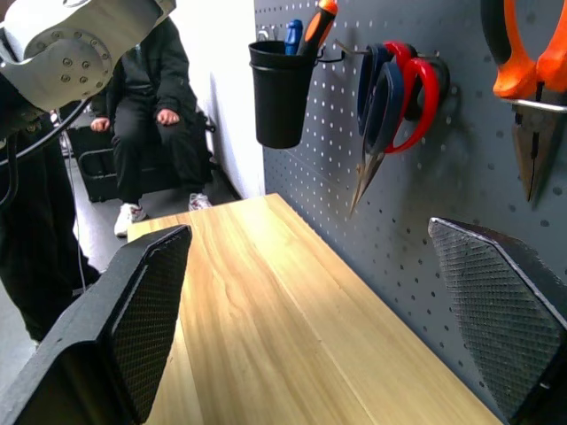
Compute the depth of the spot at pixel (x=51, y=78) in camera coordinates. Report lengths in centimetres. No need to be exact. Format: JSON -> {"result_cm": 23}
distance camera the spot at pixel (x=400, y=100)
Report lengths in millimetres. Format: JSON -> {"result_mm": 267}
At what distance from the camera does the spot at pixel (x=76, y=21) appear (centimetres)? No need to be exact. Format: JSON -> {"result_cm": 22}
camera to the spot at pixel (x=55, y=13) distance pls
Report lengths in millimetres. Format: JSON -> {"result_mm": 220}
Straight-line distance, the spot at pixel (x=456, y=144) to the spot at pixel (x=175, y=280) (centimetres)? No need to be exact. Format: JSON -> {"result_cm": 28}
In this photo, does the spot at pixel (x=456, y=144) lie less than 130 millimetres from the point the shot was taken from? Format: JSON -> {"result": false}
